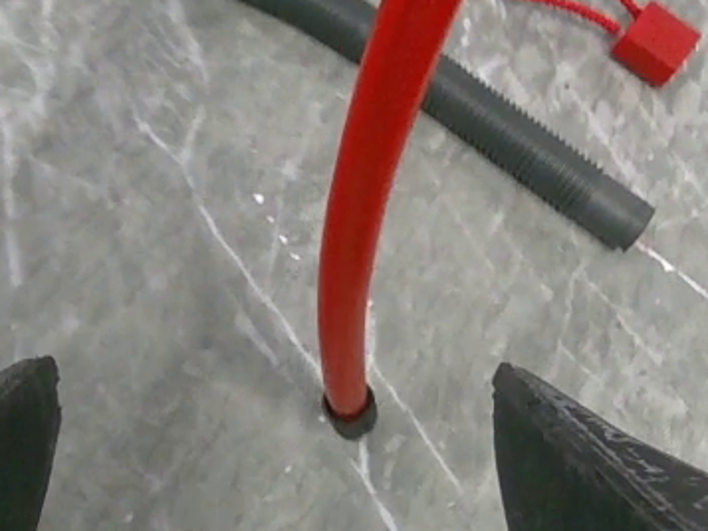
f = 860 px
Of the point at [342, 430] and the point at [603, 325], the one with the larger depth is the point at [603, 325].
The depth gap between the point at [173, 395] and the farther point at [588, 224] is 5.5 centimetres.
The z-distance from the camera to the point at [591, 302] is 36.9 centimetres.
The camera sees the point at [70, 123] at a depth of 35.3 centimetres.
In the real scene, the point at [588, 224] and the point at [603, 325] are separated by 4.4 centimetres, point to point.
The camera sees the point at [159, 327] at a depth of 32.6 centimetres.
A straight line from the point at [173, 395] to the point at [591, 302] would be 17.9 centimetres long.
